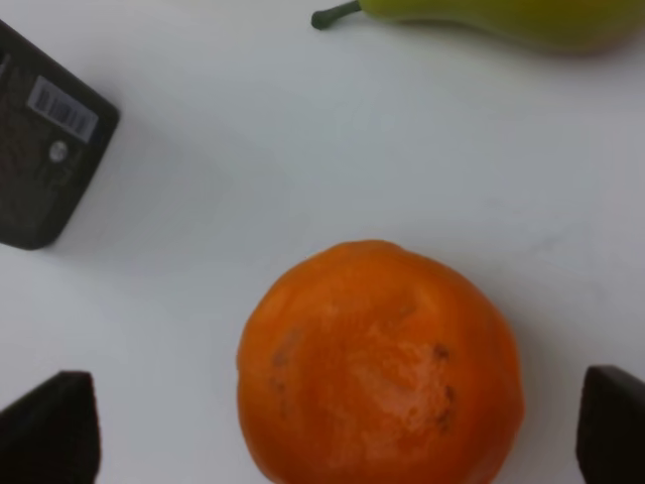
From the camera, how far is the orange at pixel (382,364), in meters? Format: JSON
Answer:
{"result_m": 0.137}
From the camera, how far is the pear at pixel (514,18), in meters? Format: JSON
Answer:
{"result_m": 0.162}
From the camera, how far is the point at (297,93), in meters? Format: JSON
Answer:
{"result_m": 0.217}
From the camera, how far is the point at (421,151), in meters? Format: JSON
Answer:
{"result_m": 0.202}
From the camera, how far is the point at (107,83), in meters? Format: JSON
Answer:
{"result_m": 0.239}
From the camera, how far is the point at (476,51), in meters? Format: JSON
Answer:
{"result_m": 0.205}
